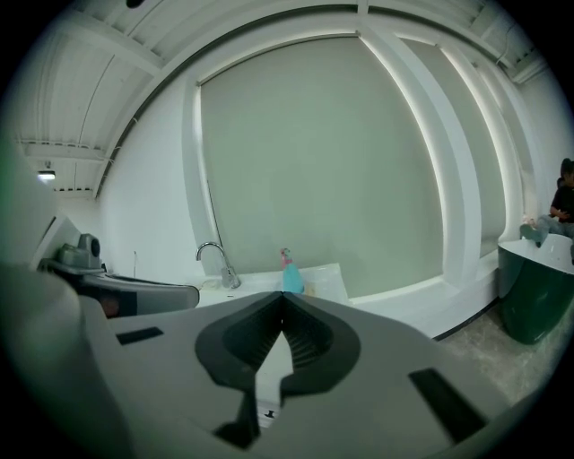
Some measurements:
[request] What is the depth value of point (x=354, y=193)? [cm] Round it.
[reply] About 69cm
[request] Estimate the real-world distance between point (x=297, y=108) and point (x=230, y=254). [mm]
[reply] About 1056mm
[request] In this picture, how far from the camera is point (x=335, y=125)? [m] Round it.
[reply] About 0.65m
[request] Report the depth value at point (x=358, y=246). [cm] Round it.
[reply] About 72cm
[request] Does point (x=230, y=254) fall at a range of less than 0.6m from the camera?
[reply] No
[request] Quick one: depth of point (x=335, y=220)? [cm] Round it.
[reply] About 73cm
